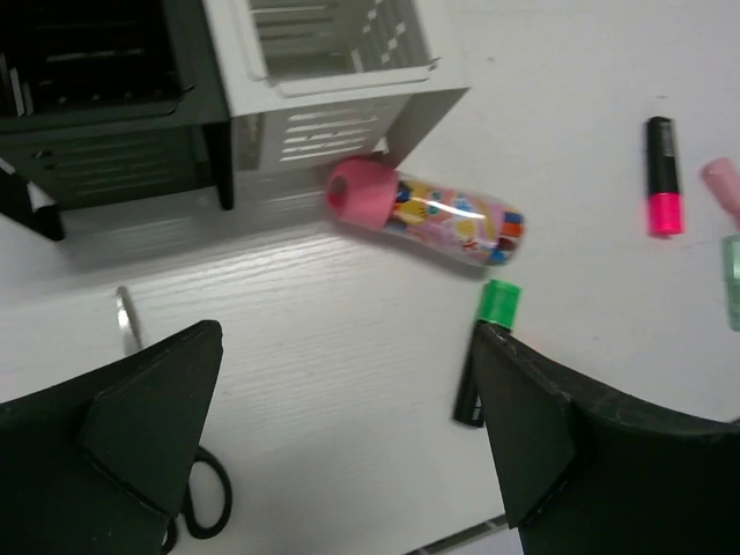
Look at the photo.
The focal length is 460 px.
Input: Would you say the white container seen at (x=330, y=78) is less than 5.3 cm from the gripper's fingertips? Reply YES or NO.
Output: NO.
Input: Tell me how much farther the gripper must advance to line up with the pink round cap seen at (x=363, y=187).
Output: The pink round cap seen at (x=363, y=187) is 0.142 m ahead.
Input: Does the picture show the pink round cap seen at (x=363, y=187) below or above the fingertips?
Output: The pink round cap seen at (x=363, y=187) appears above the fingertips in the picture.
